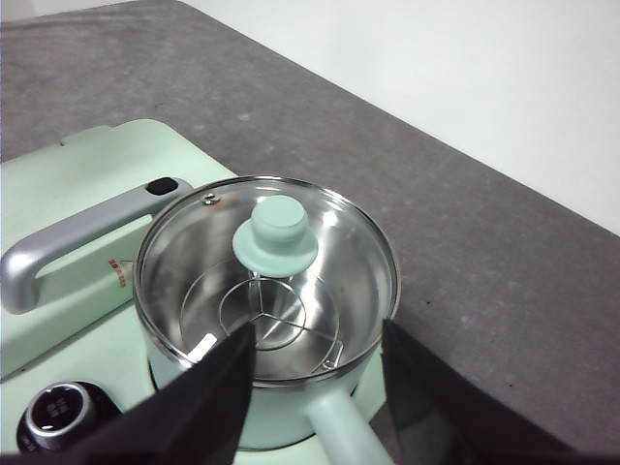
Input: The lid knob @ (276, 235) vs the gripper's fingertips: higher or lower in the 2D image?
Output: The lid knob @ (276, 235) is higher in the 2D image.
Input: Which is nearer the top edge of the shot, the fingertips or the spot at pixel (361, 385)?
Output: The fingertips are closer to the top edge than the spot at pixel (361, 385).
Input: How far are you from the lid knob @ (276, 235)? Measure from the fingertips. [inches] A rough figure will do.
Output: My estimate: 5 in.
